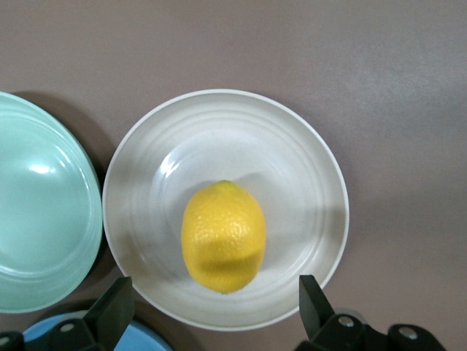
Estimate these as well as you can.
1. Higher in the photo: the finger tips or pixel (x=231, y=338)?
the finger tips
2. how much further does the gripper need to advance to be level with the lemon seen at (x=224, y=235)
23 mm
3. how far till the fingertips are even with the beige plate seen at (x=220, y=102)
66 mm
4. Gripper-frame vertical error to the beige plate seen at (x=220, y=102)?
up by 110 mm
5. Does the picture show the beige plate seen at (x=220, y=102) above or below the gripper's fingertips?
above
